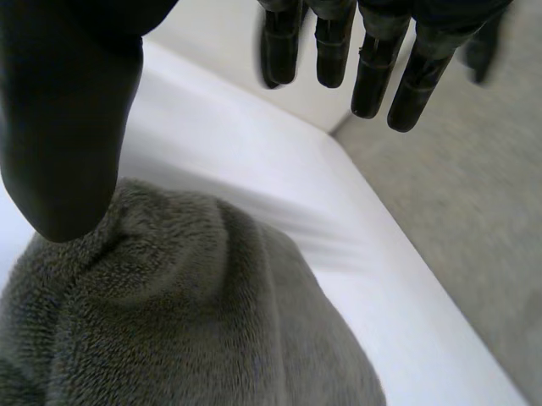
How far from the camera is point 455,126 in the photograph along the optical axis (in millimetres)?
695

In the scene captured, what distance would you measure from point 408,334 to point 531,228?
32.2cm

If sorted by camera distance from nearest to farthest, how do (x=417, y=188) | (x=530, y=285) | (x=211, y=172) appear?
(x=211, y=172), (x=530, y=285), (x=417, y=188)

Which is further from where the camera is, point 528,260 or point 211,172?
point 528,260

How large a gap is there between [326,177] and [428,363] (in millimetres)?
366

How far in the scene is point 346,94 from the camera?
2.810ft

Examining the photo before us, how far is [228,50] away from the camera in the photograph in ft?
2.211

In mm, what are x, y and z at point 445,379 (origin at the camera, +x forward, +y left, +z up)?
(418, -225, -227)

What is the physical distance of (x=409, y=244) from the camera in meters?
0.695

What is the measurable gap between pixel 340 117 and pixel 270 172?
0.468 metres

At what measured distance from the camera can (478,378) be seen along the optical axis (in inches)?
18.71

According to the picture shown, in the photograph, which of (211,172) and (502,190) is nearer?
(211,172)

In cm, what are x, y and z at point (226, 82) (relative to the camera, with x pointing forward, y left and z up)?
(71.0, 8.8, 25.1)

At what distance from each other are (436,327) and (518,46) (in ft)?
1.826

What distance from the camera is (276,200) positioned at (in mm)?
470

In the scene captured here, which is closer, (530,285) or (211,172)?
(211,172)

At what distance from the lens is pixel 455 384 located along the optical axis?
1.383 feet

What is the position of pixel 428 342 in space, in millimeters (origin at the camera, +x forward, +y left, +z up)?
(454, -221, -196)

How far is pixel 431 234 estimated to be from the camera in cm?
68.8

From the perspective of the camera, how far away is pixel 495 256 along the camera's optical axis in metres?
0.595

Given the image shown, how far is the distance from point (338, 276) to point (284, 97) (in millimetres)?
514

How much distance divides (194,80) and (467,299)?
64.4 cm

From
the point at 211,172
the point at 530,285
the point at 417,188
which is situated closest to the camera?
the point at 211,172
